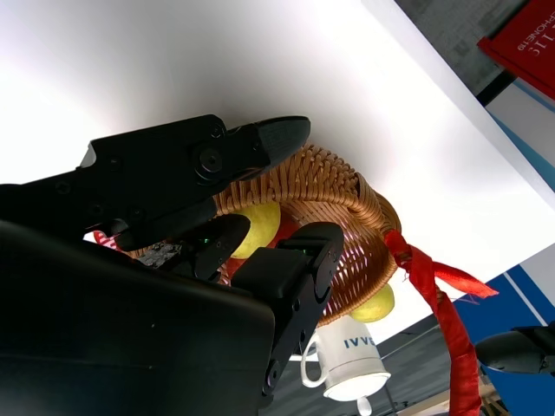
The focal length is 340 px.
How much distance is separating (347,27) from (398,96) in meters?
0.075

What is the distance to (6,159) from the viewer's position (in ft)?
0.737

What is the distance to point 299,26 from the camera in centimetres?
19.9

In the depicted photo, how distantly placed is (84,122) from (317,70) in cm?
15.5

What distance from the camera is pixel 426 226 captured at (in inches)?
16.96

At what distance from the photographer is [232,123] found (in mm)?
244

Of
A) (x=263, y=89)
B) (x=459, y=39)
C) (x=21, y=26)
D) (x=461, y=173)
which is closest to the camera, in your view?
(x=21, y=26)

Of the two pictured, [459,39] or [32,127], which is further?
[459,39]

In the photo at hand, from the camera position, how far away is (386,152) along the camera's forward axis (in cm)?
30.7

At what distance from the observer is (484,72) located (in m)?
1.027

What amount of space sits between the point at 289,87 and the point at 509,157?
25.1 cm

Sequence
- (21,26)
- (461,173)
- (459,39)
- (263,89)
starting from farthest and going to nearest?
(459,39)
(461,173)
(263,89)
(21,26)

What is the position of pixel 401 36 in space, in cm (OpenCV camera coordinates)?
(7.8, -11.1, 21.6)

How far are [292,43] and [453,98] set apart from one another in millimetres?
142

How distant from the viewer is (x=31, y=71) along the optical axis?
0.186m

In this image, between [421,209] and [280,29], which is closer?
[280,29]

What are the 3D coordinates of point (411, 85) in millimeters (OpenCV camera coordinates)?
(96, -92, 249)

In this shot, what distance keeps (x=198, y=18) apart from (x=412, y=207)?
11.93 inches

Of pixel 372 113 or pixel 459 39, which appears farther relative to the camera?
pixel 459 39

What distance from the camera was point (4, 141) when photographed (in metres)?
0.215

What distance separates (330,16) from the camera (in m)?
0.197

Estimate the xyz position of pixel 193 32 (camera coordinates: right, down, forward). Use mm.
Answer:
(-48, -99, 189)

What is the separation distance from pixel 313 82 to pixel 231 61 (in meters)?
0.058
